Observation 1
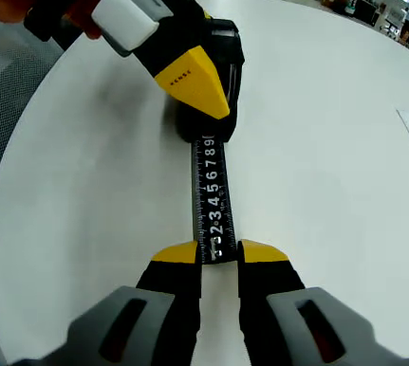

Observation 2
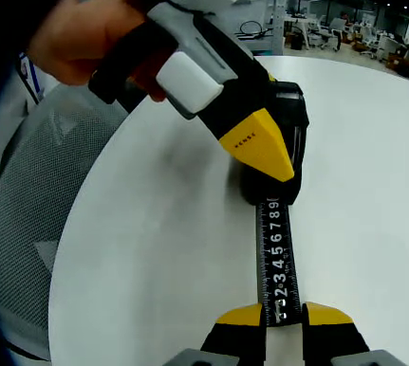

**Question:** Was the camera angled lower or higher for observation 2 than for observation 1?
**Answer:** Higher

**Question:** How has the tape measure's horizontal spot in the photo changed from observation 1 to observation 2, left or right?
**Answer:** Right

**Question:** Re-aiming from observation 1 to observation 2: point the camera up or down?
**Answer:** Up

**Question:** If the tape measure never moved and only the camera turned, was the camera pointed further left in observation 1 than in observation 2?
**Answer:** No

